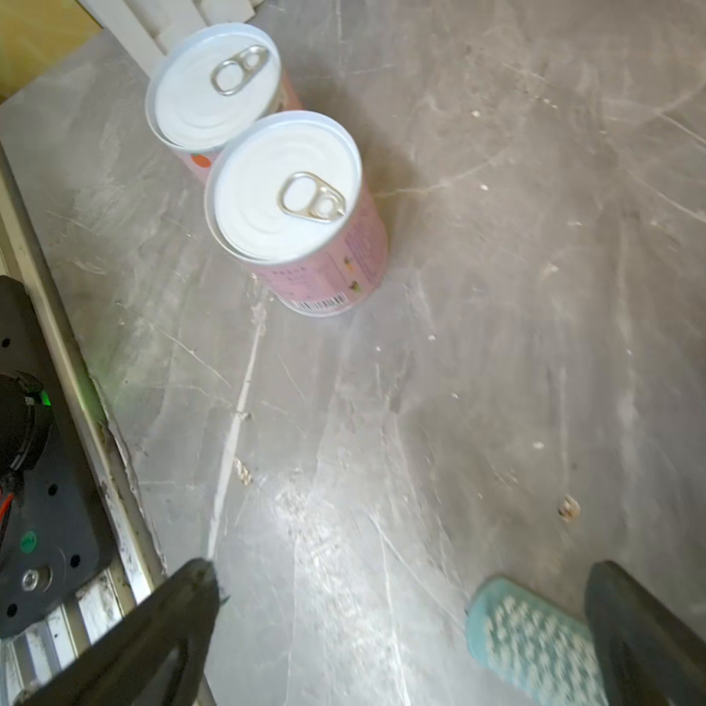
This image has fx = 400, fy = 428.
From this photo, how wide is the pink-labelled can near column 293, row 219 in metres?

My estimate is 0.073 m.

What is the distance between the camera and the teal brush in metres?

The camera is 0.168 m from the teal brush.

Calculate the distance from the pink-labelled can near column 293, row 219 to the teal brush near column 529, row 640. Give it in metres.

~0.199 m

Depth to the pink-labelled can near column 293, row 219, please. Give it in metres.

About 0.180 m from the camera.

